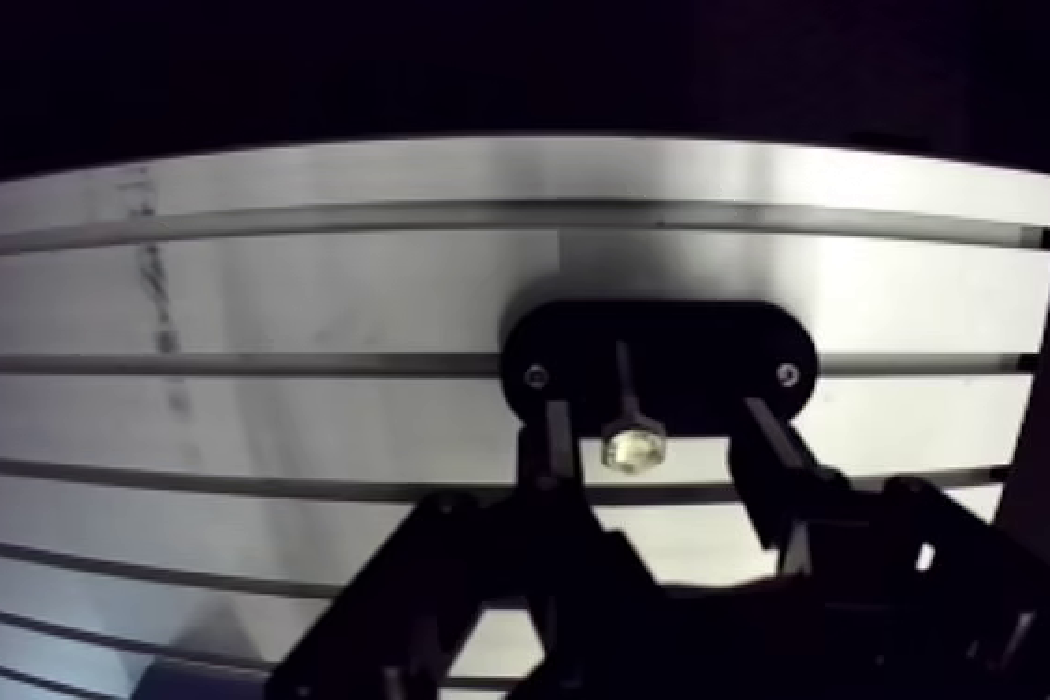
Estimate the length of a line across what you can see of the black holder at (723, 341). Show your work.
Actual size ≈ 10.5 cm
Opposite edges: (499, 368), (820, 368)
Size in the image = 820 - 499 = 321 px
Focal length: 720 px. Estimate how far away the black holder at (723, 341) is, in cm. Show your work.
Depth = focal length × actual size / size in the image = 720 × 10.5 / 321 = 23.6 cm
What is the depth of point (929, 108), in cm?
20.1
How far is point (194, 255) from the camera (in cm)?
22.3
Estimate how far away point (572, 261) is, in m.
0.223
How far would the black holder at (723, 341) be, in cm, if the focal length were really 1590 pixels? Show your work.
Depth = focal length × actual size / size in the image = 1590 × 10.5 / 321 = 52.0 cm
